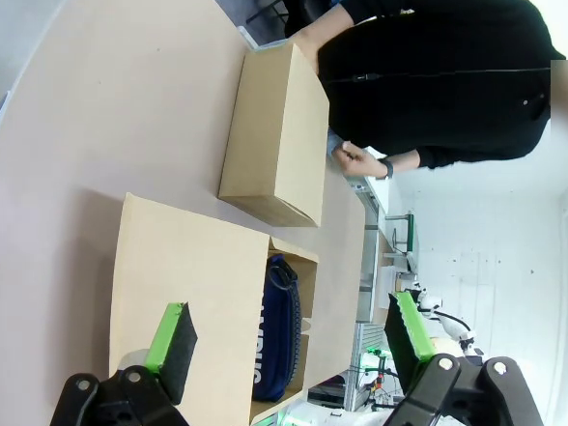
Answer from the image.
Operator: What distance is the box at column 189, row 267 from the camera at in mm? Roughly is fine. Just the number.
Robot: 321
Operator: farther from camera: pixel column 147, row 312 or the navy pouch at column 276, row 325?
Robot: navy pouch at column 276, row 325
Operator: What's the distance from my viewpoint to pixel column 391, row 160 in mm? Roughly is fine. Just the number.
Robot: 903
